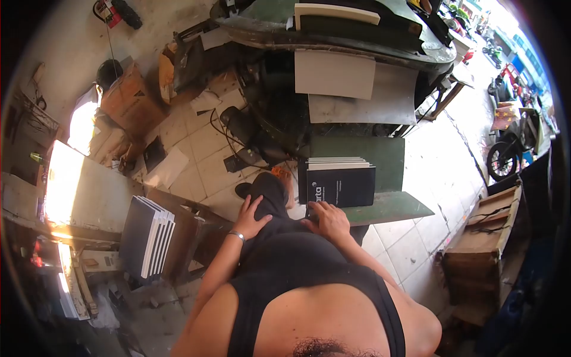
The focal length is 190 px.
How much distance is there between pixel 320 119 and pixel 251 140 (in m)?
0.697

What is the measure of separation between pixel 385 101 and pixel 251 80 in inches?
22.89

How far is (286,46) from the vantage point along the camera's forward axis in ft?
1.382

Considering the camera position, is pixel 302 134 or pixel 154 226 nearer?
pixel 154 226

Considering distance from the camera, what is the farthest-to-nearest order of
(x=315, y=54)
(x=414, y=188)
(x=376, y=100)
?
(x=414, y=188), (x=376, y=100), (x=315, y=54)

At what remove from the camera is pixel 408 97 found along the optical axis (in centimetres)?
53.0

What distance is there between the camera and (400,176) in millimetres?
688

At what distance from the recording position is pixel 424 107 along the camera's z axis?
3.534ft

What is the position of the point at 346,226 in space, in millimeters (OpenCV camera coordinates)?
(187, 134, 489)

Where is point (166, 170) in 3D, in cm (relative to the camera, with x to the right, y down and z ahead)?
(-87.5, -6.7, 121.5)

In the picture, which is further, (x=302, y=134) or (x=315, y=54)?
(x=302, y=134)

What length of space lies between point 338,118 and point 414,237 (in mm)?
935

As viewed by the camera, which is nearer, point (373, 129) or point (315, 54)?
point (315, 54)

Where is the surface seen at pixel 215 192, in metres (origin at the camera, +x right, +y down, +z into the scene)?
(-0.424, 0.087, 1.150)

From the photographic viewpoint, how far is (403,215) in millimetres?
513

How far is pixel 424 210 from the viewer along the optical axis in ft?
1.668

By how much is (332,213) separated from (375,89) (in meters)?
0.469

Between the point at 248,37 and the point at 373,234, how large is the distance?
45.63 inches

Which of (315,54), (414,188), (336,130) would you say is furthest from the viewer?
(414,188)

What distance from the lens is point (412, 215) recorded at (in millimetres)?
505

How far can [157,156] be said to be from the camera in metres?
1.233

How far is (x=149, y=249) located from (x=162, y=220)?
0.357 ft

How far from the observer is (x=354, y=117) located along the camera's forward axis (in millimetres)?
582
